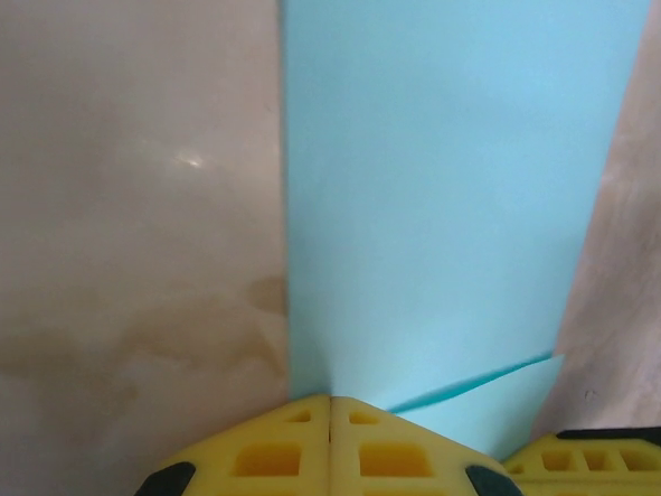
Pixel <560, 159> — depth in millimetres?
Approx. 123 mm.
does the camera sit more than 40 mm from pixel <147, 260>
Yes or no?
Yes.
In terms of distance from the camera, does pixel <428, 337> exceed pixel <88, 234>? Yes or no?
Yes.
Tell me the distance between the camera and pixel <242, 264>. [millimetres]
Approx. 73 mm.
